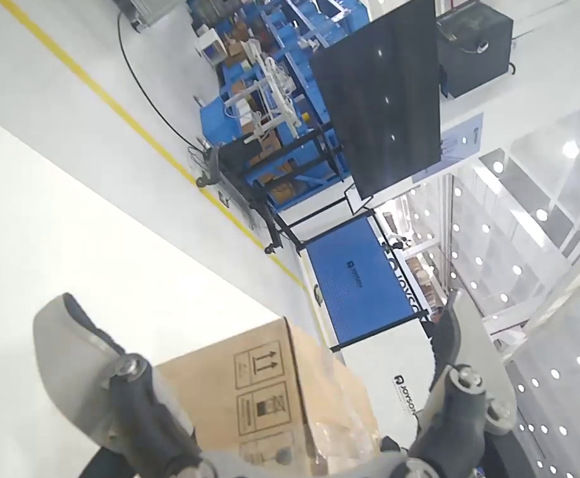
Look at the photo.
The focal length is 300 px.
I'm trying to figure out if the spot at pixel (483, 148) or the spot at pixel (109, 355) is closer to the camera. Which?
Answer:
spot at pixel (109, 355)
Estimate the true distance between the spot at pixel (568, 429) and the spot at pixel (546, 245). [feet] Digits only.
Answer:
13
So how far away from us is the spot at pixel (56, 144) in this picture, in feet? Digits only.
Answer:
4
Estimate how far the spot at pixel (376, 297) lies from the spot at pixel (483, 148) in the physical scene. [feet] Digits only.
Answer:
7
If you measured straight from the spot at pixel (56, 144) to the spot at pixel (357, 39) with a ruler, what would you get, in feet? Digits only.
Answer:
6
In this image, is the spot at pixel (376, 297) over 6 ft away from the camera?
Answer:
Yes
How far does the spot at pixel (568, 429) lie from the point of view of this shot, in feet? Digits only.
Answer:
16
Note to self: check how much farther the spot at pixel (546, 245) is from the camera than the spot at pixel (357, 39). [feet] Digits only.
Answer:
9
